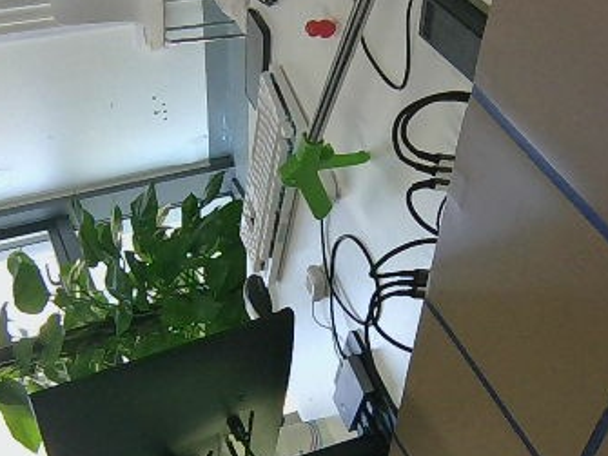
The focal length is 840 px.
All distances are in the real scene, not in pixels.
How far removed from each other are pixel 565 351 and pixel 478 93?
8.22 inches

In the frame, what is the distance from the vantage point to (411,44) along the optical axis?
2.868 feet

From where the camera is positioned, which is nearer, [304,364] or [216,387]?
[216,387]

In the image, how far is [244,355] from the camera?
3.386ft

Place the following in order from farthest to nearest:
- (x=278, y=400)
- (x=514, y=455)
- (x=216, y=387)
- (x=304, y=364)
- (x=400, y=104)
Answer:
(x=304, y=364) > (x=278, y=400) > (x=216, y=387) > (x=400, y=104) > (x=514, y=455)

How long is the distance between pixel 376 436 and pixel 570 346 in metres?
0.605

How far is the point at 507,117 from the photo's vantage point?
0.625 metres

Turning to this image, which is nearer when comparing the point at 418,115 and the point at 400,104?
the point at 418,115

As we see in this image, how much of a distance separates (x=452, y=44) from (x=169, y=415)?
57.2cm

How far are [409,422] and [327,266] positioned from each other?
0.374 m

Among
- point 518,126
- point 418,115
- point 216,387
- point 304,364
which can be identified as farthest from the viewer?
point 304,364

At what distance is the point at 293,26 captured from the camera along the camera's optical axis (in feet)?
3.849

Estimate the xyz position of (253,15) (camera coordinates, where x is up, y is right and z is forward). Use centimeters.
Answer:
(32.0, -7.6, 130.9)

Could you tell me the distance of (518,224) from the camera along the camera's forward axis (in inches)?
25.35

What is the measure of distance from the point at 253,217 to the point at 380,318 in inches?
20.18

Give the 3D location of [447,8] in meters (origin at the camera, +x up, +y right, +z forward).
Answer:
(0.195, 0.128, 0.761)

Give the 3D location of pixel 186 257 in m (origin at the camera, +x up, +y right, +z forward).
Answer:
(-0.105, -0.418, 3.038)

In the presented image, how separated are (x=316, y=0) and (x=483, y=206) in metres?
0.494

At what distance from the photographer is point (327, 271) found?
126.9 cm

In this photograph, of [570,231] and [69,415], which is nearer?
[570,231]

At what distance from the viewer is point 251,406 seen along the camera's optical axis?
3.653 ft

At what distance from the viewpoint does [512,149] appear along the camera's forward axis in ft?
2.056

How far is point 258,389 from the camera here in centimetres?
109.4
